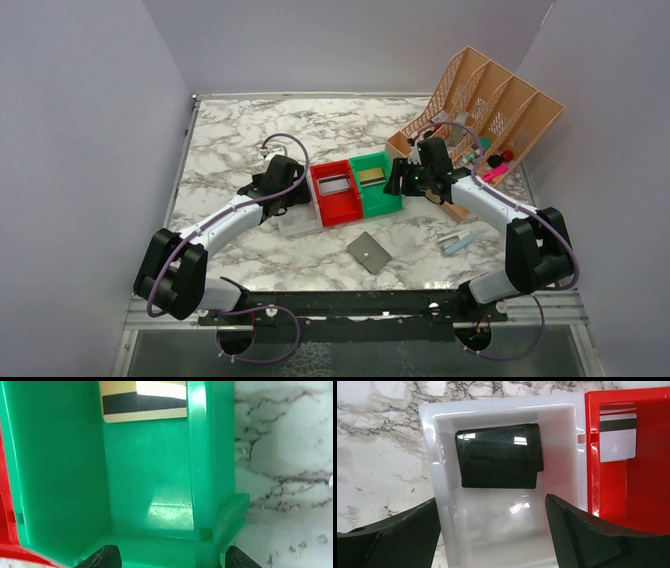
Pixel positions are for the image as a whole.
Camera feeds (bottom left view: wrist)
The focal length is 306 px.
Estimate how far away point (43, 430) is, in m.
0.176
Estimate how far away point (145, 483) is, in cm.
22.0
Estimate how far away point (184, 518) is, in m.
0.214
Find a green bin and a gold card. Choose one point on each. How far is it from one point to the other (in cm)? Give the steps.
Green bin: pixel (58, 469), depth: about 18.9 cm
Gold card: pixel (142, 381), depth: about 19.6 cm
Difference across the image: about 7.7 cm
Depth difference = 19.6 - 18.9 = 0.7 cm
Total distance = sqrt(difference across the image^2 + depth difference^2) = sqrt(7.7^2 + 0.7^2) = 7.7 cm
